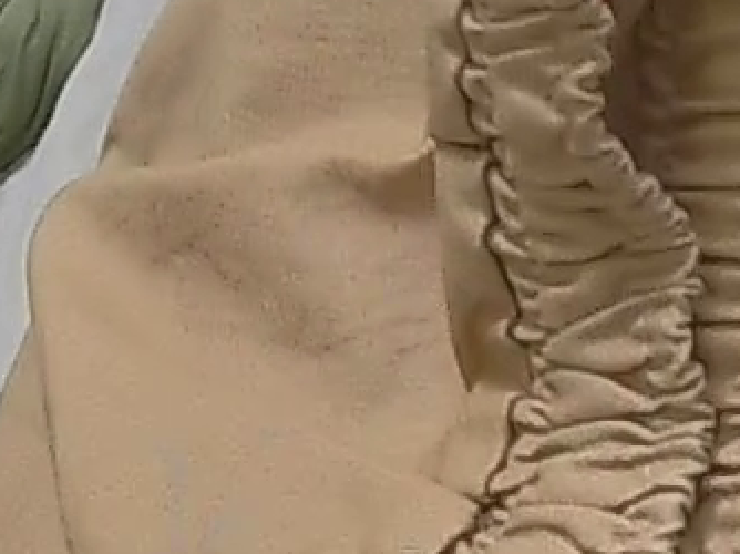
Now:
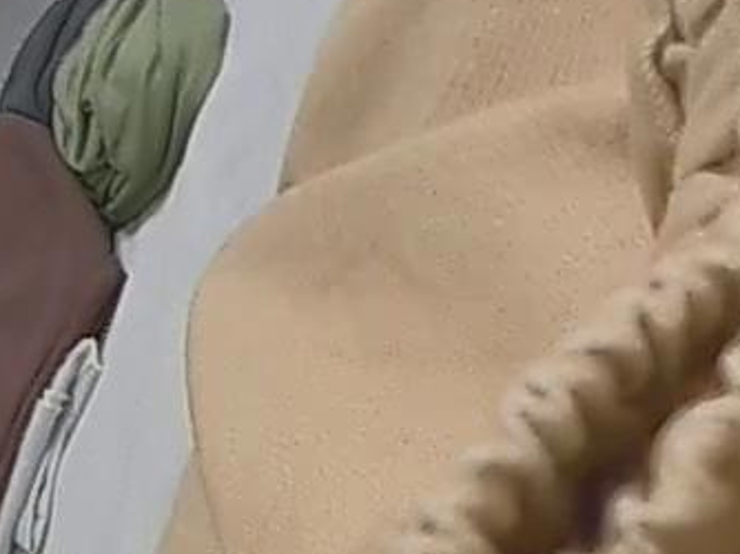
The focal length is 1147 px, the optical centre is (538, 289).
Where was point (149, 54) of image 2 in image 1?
[28, 19]
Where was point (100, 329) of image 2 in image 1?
out of view
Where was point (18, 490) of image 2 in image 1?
out of view
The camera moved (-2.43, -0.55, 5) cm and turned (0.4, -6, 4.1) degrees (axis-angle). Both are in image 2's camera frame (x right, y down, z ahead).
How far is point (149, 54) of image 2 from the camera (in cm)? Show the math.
Same point in image 1: (28, 19)
Lens distortion: too large to triangulate
Depth: about 45.5 cm
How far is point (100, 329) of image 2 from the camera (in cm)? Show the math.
Same point in image 1: out of view, so can't triangulate
Depth: about 44.7 cm
